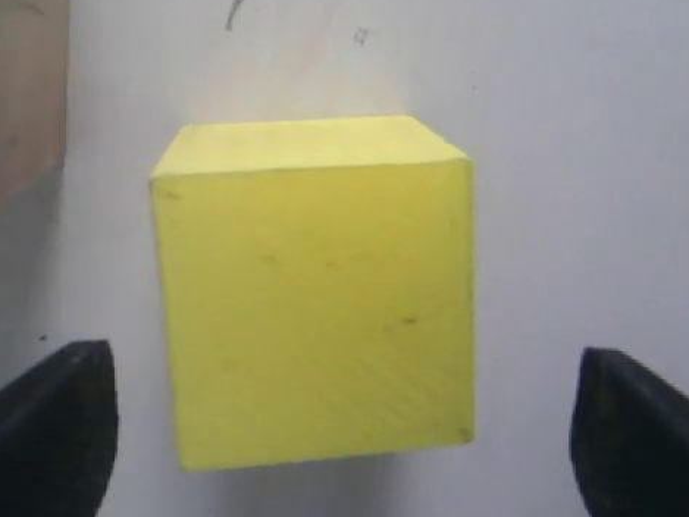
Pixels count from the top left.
Tell me the distance from the viewpoint to the spot at pixel [215, 300]. [centimetres] Answer in JSON. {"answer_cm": 13.6}
How much larger is the depth of the spot at pixel [586, 102] than that of the spot at pixel [46, 467], in centimetres? Answer in JSON. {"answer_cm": 9.8}
For this photo, is the spot at pixel [75, 0] or the spot at pixel [172, 508] closer to the camera? Answer in JSON. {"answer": "spot at pixel [75, 0]"}
The spot at pixel [586, 102] is how far from the spot at pixel [197, 5], in centimetres? Answer in JSON. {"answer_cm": 10.6}
I want to know how far the spot at pixel [119, 27] is from the camera. [centimetres] Answer in JSON. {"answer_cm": 17.6}
what depth is the spot at pixel [197, 5] at
[centimetres] Answer in JSON. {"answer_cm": 17.7}
